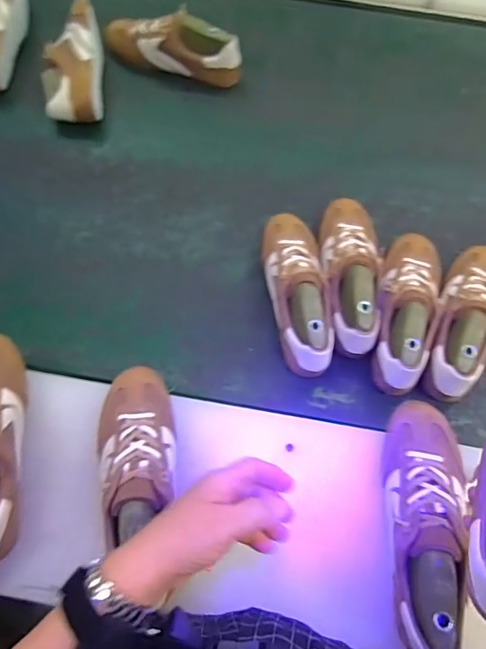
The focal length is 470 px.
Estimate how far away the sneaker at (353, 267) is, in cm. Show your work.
Edges: (339, 198), (367, 354)
Real size across the line of sight ≈ 22.5 cm
Size in pixels = sqrt((367 - 339)^2 + (354 - 198)^2) = 158 px
Depth = focal length * real size / size in pixels = 470 * 22.5 / 158 = 66.9 cm
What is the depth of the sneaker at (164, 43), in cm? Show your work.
Edges: (106, 26), (242, 61)
Real size across the line of sight ≈ 24.6 cm
Size in pixels = sqrt((242 - 106)^2 + (61 - 26)^2) = 140 px
Depth = focal length * real size / size in pixels = 470 * 24.6 / 140 = 82.6 cm
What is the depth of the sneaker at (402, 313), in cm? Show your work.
Edges: (415, 233), (399, 395)
Real size across the line of sight ≈ 22.6 cm
Size in pixels = sqrt((415 - 399)^2 + (395 - 233)^2) = 163 px
Depth = focal length * real size / size in pixels = 470 * 22.6 / 163 = 65.2 cm
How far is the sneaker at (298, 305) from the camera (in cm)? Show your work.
Edges: (279, 213), (317, 376)
Real size across the line of sight ≈ 23.2 cm
Size in pixels = sqrt((317 - 279)^2 + (376 - 213)^2) = 167 px
Depth = focal length * real size / size in pixels = 470 * 23.2 / 167 = 65.3 cm
